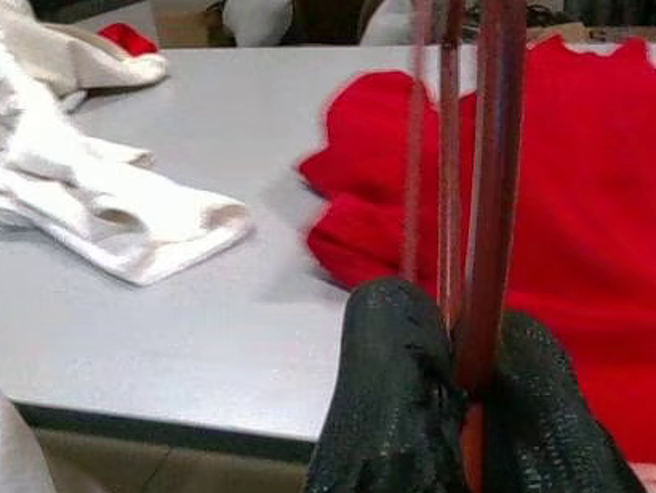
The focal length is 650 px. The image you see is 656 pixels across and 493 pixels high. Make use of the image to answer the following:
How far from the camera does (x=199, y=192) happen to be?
424 mm

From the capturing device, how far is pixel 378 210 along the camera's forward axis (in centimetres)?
34.7

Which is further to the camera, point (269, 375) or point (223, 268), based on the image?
point (223, 268)

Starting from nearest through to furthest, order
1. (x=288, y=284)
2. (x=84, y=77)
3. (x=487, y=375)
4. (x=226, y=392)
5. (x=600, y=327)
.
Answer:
(x=487, y=375), (x=600, y=327), (x=226, y=392), (x=288, y=284), (x=84, y=77)

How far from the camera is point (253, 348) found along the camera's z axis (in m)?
0.307

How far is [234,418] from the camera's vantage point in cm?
26.8

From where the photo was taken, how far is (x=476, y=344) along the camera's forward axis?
0.072 metres

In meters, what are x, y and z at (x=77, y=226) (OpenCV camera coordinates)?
(-0.148, -0.011, 0.405)

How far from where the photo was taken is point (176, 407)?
0.278m

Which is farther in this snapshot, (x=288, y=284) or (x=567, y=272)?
(x=288, y=284)

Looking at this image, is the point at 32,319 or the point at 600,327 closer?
the point at 600,327

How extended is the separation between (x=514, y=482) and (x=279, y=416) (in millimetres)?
215

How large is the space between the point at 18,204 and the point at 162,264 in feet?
0.411

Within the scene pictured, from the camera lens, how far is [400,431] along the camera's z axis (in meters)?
0.060

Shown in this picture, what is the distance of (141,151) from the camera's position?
0.512m

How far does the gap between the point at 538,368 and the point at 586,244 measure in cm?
19.5

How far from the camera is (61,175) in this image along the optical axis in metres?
0.458

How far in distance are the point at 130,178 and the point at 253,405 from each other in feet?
0.722

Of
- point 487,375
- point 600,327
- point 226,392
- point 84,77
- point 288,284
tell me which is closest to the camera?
point 487,375

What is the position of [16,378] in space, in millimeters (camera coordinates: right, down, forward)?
(-139, 60, 306)

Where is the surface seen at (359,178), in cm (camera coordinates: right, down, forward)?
(1.9, -4.0, 38.8)

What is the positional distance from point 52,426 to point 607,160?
268 mm

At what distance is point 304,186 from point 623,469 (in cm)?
40.9
